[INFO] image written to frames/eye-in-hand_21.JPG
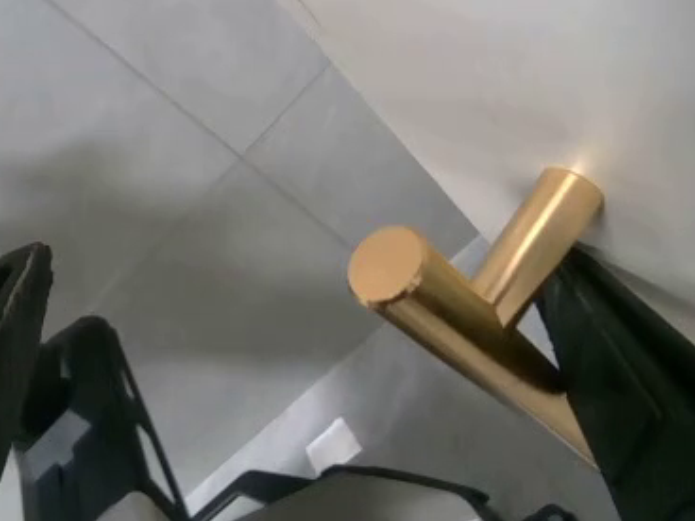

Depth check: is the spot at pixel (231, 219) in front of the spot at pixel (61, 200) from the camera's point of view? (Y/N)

N.

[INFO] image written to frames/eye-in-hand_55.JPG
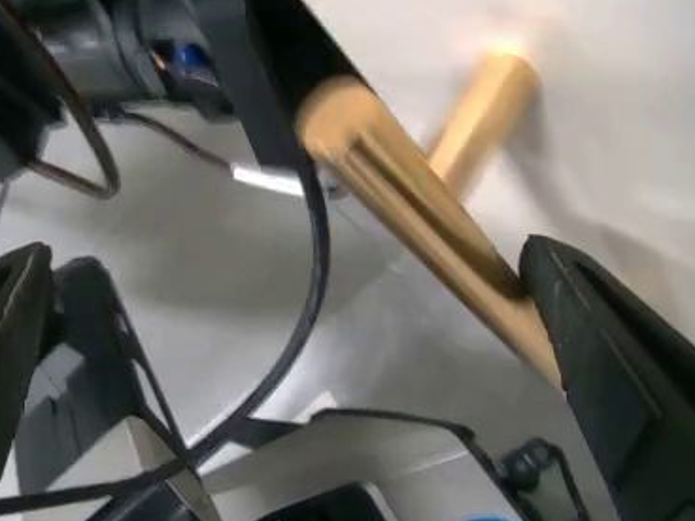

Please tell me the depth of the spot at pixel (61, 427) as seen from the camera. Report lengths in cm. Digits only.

47.9

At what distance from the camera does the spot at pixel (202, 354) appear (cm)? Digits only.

95.2

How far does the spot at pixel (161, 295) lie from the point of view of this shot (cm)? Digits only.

83.2

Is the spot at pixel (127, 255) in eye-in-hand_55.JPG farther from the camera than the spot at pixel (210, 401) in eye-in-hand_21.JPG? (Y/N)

N.

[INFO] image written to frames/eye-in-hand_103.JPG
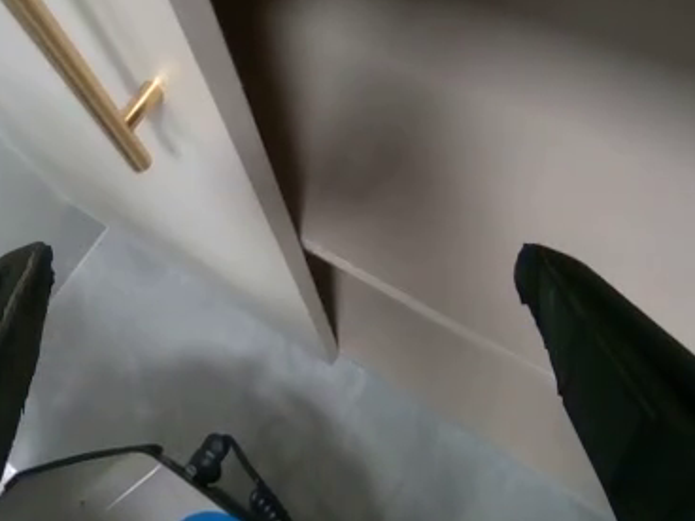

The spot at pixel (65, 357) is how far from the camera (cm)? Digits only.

86.9

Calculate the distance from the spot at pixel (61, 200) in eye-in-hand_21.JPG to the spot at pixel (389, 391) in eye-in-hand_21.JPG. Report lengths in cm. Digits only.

52.0

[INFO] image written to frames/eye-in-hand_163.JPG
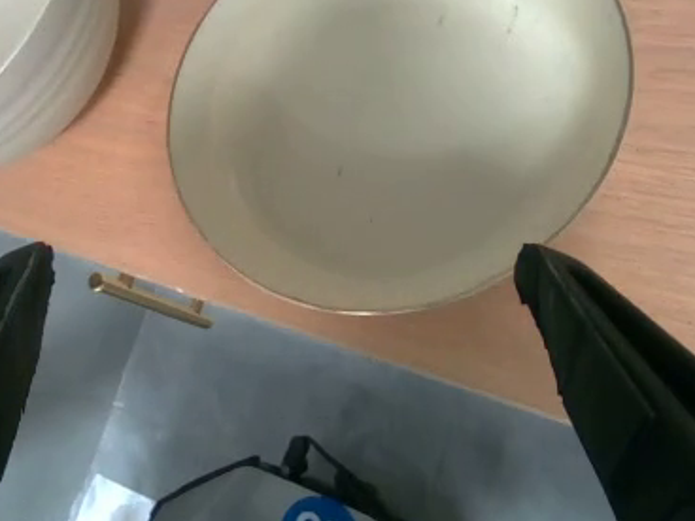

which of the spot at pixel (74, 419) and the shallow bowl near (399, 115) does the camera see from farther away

spot at pixel (74, 419)

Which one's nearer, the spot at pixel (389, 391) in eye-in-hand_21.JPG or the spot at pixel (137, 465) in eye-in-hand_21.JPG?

spot at pixel (137, 465) in eye-in-hand_21.JPG

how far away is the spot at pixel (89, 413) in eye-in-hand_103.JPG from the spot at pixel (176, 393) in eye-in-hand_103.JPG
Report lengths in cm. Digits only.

13.4

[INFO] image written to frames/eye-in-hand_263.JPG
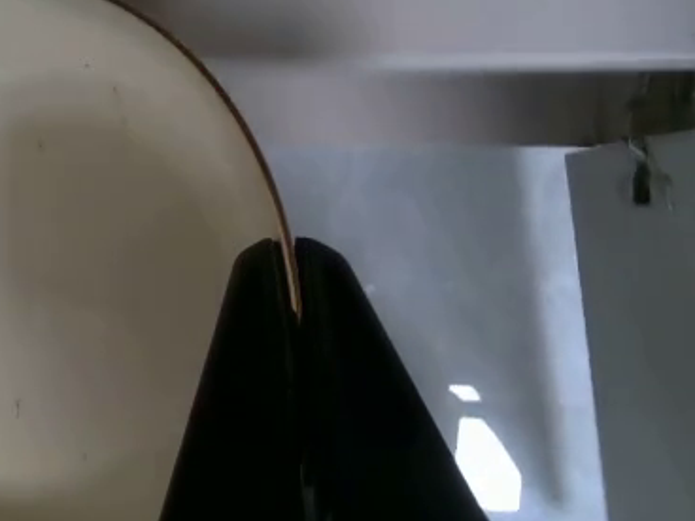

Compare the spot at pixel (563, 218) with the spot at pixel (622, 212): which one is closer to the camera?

spot at pixel (622, 212)

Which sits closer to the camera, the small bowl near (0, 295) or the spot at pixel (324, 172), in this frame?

small bowl near (0, 295)

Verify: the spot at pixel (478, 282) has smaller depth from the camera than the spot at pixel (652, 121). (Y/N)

N.

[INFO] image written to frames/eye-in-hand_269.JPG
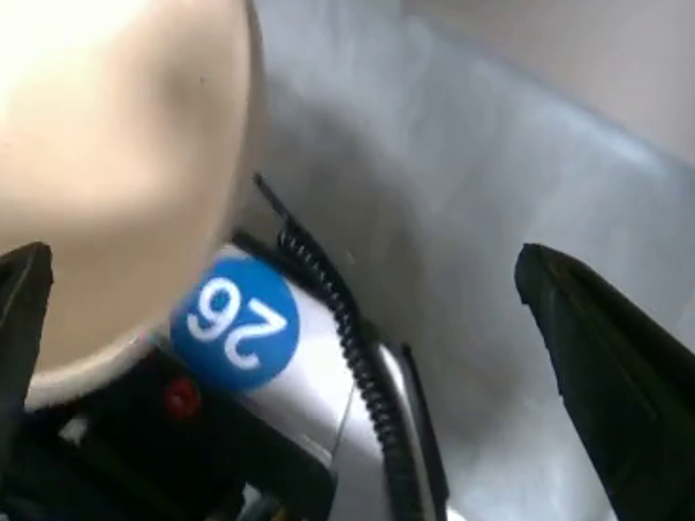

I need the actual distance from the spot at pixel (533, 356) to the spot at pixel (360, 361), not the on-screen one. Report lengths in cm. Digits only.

31.1

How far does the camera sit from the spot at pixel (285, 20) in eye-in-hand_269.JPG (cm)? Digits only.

68.1

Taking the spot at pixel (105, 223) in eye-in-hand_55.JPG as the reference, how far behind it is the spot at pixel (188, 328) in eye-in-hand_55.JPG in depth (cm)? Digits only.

17.2

